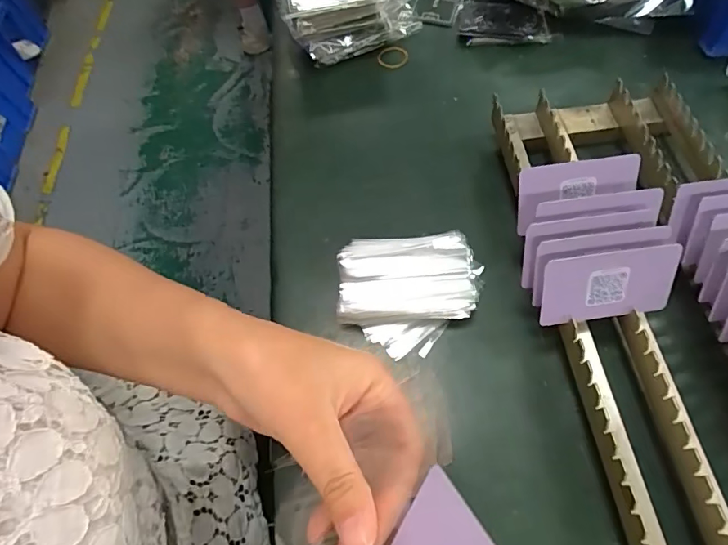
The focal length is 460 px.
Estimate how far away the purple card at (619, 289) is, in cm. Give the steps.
Edge pixels: (541, 295), (675, 276)
True span ≈ 8.6 cm
Span in the image = √((675 − 541)² + (295 − 276)²) = 135 px
Depth = focal length × true span ÷ span in the image = 460 × 8.6 ÷ 135 = 29.3 cm
